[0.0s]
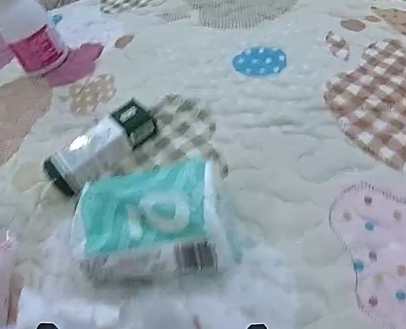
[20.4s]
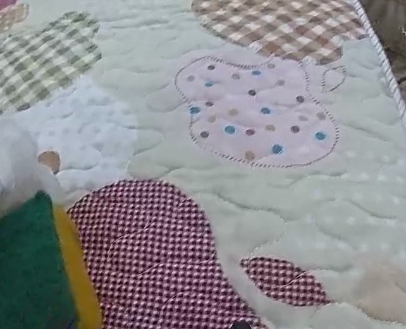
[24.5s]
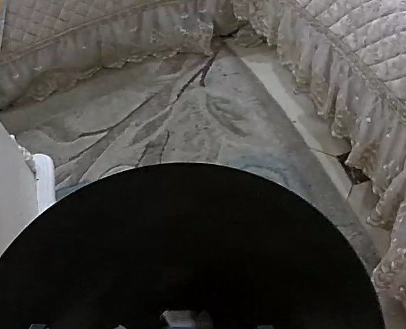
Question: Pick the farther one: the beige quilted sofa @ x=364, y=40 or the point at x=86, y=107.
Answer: the point at x=86, y=107

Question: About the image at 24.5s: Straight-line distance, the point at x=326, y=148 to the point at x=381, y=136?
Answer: 23.6 cm

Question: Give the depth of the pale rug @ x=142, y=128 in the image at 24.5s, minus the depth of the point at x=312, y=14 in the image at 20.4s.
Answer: 65.1 cm

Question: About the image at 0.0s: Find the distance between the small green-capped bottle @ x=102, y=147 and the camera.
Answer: 23.1 cm

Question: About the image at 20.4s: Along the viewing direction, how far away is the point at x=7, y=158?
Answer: 17.0 cm

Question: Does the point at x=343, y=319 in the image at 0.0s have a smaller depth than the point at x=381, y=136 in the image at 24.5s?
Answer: yes

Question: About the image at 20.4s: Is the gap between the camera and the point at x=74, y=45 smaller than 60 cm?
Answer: yes

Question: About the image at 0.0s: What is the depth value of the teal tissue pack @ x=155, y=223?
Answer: 17.9 cm

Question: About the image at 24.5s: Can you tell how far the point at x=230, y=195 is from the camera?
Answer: 20.4 cm

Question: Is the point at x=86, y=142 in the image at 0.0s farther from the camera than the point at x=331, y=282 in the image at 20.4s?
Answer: yes

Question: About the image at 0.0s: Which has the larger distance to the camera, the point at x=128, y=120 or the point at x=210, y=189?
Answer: the point at x=128, y=120

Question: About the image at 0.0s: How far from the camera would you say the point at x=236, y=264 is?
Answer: 18.4 cm

